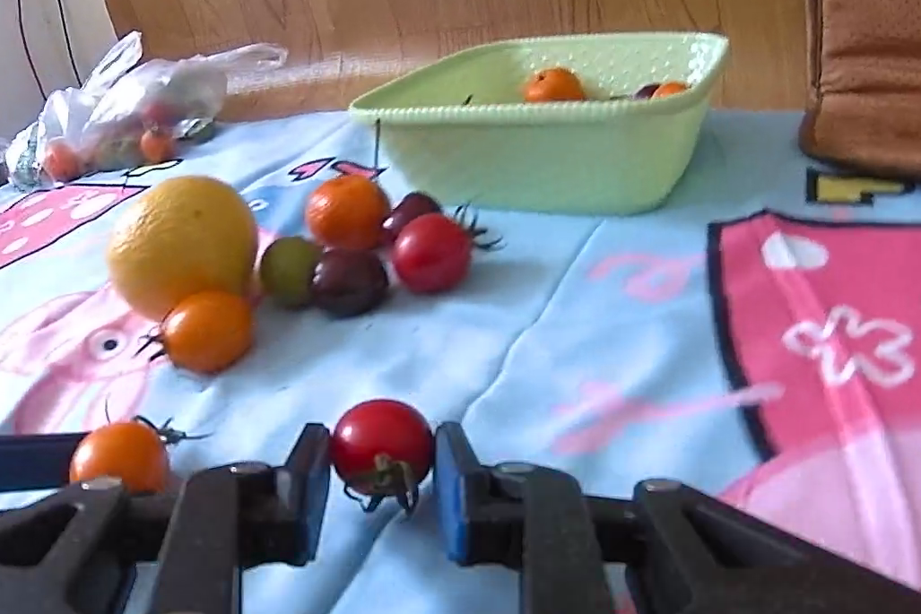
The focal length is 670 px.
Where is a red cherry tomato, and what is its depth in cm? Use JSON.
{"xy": [382, 446], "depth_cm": 13.1}
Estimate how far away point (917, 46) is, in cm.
29.5
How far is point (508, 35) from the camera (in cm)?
49.1
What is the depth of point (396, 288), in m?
0.26
